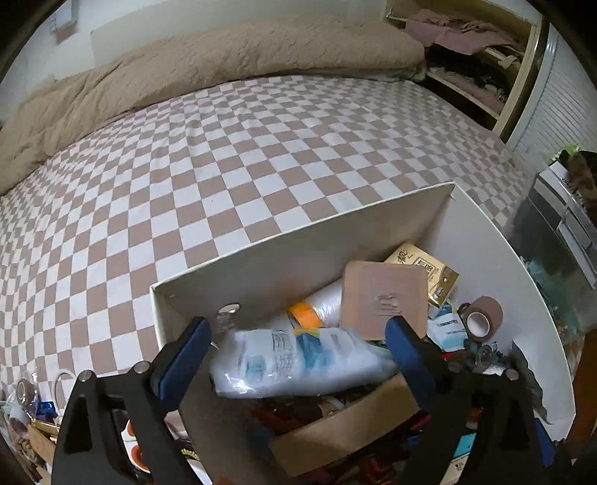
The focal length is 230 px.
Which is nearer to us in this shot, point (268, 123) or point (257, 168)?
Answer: Point (257, 168)
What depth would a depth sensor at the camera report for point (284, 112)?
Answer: 440 mm
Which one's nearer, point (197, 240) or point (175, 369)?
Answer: Point (175, 369)
